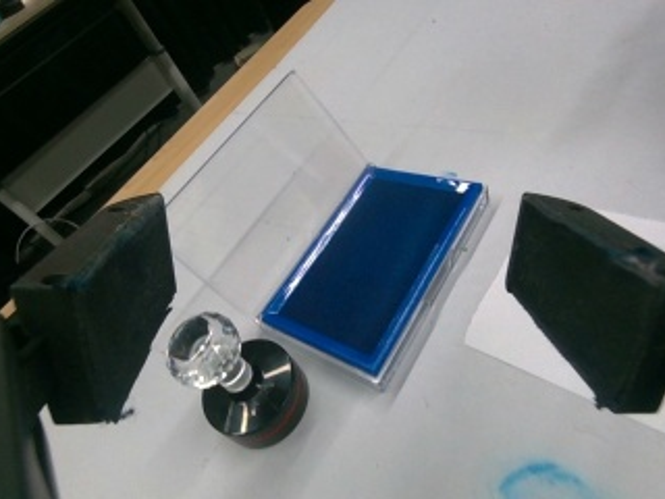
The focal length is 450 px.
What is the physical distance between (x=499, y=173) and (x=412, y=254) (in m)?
0.088

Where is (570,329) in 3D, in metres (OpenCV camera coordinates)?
(0.045, 0.015, 0.087)

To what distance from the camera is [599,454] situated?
0.182 meters

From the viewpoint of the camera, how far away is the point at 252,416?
21.9 cm

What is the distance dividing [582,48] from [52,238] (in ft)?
5.564

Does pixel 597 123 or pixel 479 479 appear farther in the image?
pixel 597 123

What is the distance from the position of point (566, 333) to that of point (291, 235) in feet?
0.820

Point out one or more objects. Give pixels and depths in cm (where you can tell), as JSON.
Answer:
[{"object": "stamp", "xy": [235, 381], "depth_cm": 21.7}, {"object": "clear lid", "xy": [267, 188]}]

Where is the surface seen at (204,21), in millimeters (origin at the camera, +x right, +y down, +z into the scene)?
(-602, -1070, 2083)

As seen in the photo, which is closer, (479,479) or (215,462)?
(479,479)

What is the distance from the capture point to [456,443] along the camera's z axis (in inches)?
7.96

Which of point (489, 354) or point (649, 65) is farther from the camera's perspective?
point (649, 65)

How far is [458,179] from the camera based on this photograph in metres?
0.281

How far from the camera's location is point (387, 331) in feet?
0.765

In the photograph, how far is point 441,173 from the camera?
1.023ft

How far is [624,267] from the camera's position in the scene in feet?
0.242

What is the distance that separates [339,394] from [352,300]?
0.166 feet

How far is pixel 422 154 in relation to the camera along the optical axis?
0.330m
